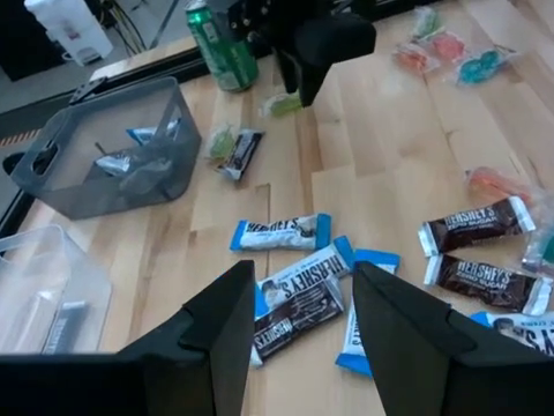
distance from camera to pixel x=468, y=284 - 25.4 cm
Distance (pixel x=485, y=338, pixel x=524, y=290) - 21.5 cm
distance from camera to pixel x=524, y=290 - 23.8 cm
camera-to-pixel x=42, y=262 distance - 43.0 cm
d_depth(pixel x=369, y=190, pixel x=485, y=338) - 28.0 cm
lens-to-pixel x=351, y=30 distance - 30.1 cm
pixel x=299, y=225 observed depth - 32.5 cm
estimated 3D distance, pixel x=369, y=190 to pixel x=299, y=225 - 7.5 cm
